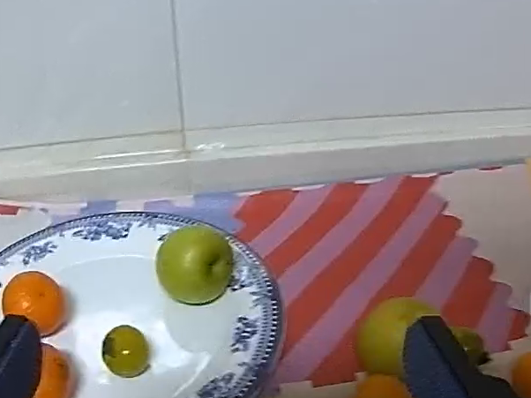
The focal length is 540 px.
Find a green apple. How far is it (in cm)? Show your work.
Pixel: (196, 257)
Edge pixels: (194, 224), (194, 304)
Size in pixels = 304 - 224 = 80 px
Real size: about 4.9 cm
Depth = focal length * real size / size in pixels = 540 * 4.9 / 80 = 33.1 cm
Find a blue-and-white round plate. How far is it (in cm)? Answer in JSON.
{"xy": [211, 352], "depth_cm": 30.6}
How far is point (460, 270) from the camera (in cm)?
35.8
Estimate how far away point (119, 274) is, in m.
0.372
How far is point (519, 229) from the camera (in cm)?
39.1
